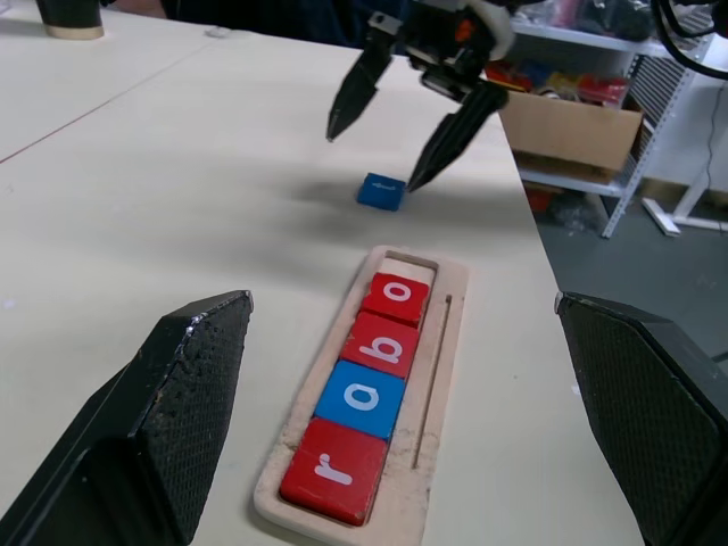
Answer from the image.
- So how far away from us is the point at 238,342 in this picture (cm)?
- 9.4 centimeters, roughly.
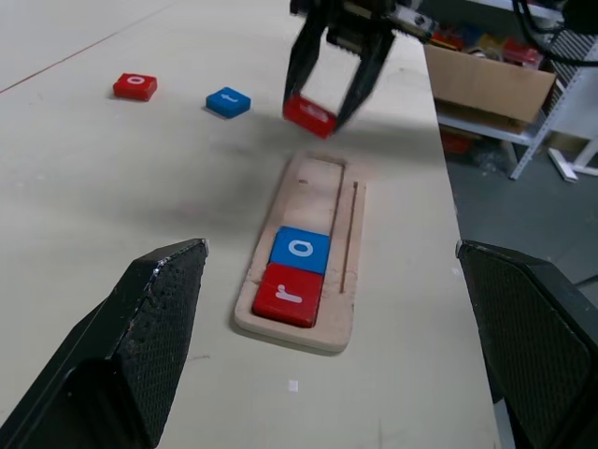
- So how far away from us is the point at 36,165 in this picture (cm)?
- 24.2 centimeters, roughly.
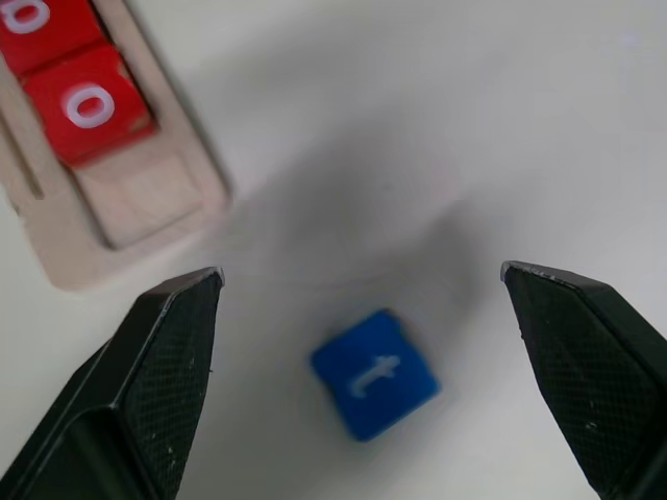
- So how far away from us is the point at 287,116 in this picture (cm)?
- 16.1 centimeters, roughly.
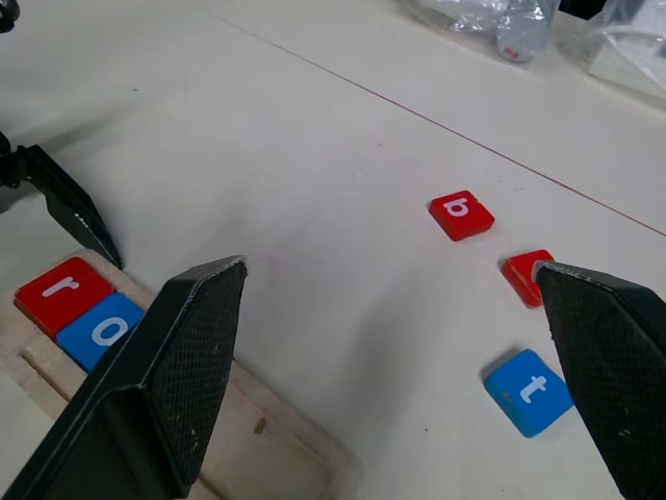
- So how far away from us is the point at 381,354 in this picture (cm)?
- 21.0 centimeters, roughly.
